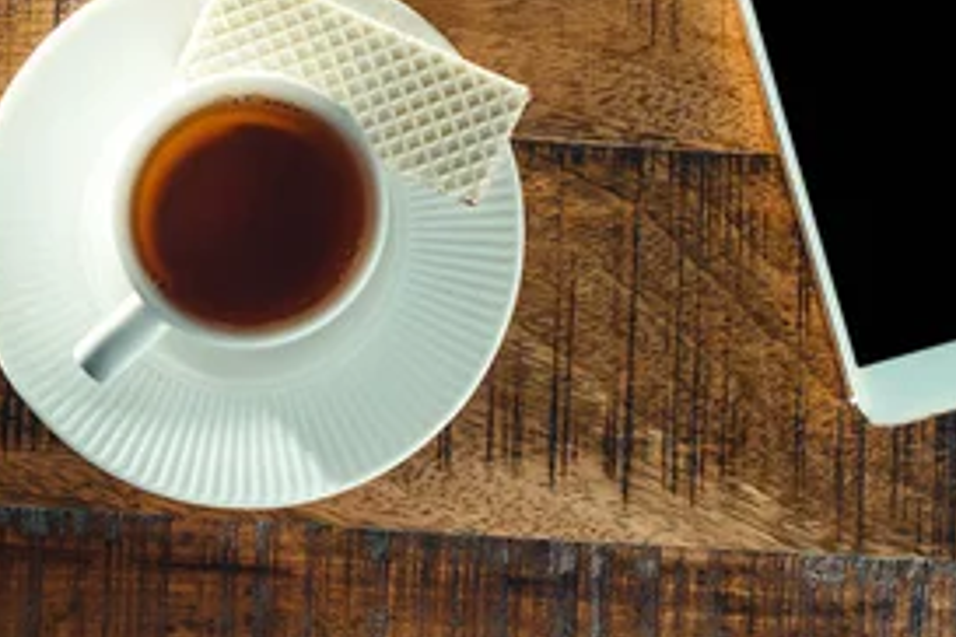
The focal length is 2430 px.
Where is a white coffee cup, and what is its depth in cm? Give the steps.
Pixel: (141, 281)
Edge pixels: (85, 372), (334, 103)
Size in pixels = √((334 - 85)² + (372 - 103)²) = 367 px
Real size ≈ 7.9 cm
Distance from the camera = focal length × real size / size in pixels = 2430 × 7.9 / 367 = 52.3 cm
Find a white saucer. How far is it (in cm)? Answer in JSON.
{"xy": [201, 386], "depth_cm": 56.4}
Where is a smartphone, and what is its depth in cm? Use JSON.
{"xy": [922, 78], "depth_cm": 59.5}
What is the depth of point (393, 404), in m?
0.565
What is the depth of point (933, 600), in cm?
61.1
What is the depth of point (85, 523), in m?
0.603
